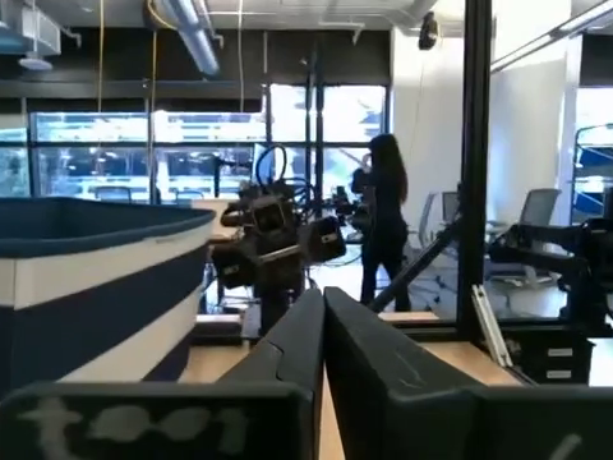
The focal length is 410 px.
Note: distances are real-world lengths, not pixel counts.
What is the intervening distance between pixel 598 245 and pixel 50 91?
5290 mm

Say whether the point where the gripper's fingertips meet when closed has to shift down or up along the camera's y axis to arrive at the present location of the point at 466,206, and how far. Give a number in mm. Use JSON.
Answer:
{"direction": "up", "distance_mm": 65}

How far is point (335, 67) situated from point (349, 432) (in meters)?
4.929

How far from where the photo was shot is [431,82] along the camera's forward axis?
456.2 cm

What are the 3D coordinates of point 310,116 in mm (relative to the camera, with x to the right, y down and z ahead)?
(44, -1248, 4583)

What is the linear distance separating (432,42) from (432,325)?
14.100 ft

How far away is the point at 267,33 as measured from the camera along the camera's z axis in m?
4.575

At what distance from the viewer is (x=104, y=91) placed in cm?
453.7

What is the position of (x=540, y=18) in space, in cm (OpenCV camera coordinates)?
(235.8, -213.2, 424.7)

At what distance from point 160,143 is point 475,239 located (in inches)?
172.06

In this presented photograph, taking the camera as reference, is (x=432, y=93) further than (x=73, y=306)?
Yes

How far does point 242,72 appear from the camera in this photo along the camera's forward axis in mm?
4553

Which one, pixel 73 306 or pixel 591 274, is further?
pixel 591 274

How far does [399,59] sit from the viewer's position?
4561 mm

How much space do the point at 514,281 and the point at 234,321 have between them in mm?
3270

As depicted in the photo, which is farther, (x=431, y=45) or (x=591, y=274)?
(x=431, y=45)

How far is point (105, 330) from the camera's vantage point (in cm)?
34.1

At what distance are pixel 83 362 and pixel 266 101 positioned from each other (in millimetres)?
4499

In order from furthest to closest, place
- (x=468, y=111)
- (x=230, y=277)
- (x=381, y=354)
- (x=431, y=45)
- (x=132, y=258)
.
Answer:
(x=431, y=45)
(x=468, y=111)
(x=230, y=277)
(x=132, y=258)
(x=381, y=354)

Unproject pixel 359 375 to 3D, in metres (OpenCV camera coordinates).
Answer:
(0.009, 0.025, 0.072)

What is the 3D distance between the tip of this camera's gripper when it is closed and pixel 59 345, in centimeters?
26.2

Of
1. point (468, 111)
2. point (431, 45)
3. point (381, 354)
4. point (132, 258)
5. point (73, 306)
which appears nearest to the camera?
point (381, 354)

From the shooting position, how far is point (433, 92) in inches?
179.81

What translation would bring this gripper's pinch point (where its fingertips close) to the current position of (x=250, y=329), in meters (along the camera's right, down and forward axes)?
(-0.116, 0.175, 0.699)

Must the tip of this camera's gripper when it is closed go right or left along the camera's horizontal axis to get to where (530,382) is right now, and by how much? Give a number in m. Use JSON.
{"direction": "right", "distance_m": 0.340}

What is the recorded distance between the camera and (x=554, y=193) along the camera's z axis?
11.628 ft

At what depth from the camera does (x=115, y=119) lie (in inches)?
180.37
